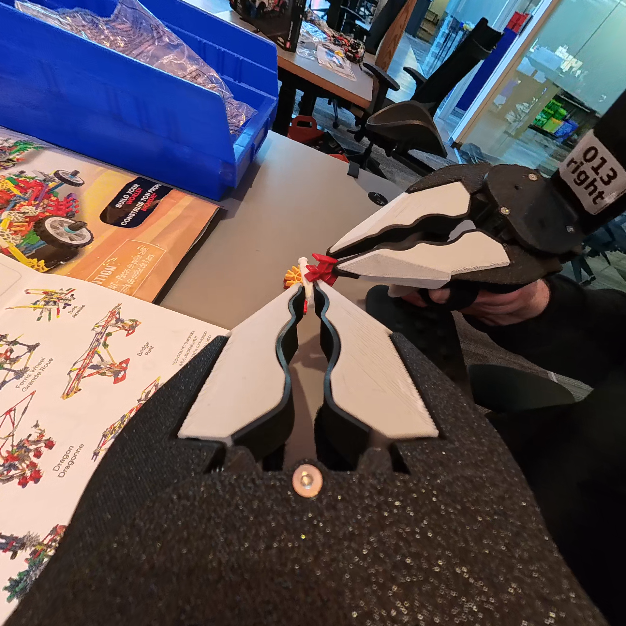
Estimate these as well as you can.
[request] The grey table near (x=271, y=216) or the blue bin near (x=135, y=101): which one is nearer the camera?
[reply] the blue bin
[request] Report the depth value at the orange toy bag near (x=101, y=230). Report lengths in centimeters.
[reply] 21.2 cm
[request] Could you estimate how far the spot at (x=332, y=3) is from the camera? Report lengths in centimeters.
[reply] 180.2 cm
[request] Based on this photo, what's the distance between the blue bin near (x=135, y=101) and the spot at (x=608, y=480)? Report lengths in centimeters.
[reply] 44.8 cm
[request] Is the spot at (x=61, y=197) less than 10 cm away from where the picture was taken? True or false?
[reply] false
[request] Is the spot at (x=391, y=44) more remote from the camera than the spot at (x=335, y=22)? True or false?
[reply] true
